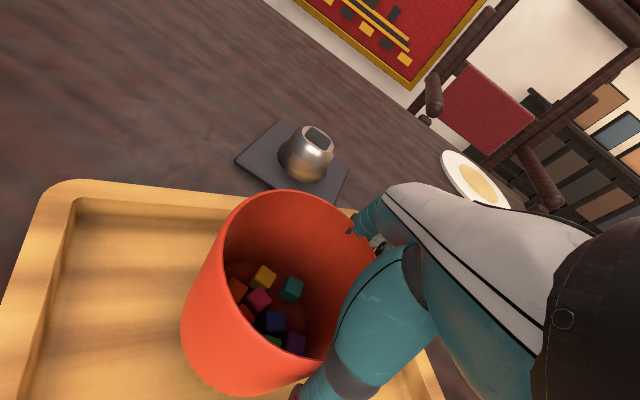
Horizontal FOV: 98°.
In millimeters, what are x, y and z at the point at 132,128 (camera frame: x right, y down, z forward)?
(-186, -71, 275)

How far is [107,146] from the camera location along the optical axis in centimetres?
25.0

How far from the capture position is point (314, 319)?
20.5 cm

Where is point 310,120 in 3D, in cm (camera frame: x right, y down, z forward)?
(-1.6, -13.3, 46.4)

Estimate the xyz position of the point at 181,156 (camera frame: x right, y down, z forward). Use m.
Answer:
(-0.142, -0.045, 0.285)

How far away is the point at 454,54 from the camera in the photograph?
130.1 cm

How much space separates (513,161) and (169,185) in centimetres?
256.3

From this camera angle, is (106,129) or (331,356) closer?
(331,356)

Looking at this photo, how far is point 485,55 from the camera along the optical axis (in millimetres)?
2330

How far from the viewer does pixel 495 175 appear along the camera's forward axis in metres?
2.291

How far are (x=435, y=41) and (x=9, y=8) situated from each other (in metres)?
2.546

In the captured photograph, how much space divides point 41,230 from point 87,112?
148 mm

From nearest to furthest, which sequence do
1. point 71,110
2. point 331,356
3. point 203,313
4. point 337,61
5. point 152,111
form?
1. point 331,356
2. point 203,313
3. point 71,110
4. point 152,111
5. point 337,61

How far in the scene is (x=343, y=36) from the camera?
2.378 meters

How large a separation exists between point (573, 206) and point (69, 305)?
3.094 m

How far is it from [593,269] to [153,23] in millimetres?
531

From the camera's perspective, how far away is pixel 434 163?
2.078 ft

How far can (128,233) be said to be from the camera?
0.211 m

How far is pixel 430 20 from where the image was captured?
2.159 meters

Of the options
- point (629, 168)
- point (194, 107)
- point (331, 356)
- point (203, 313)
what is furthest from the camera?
point (629, 168)

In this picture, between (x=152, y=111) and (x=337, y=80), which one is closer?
(x=152, y=111)

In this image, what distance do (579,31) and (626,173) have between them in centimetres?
110.8

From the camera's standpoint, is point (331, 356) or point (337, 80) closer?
point (331, 356)
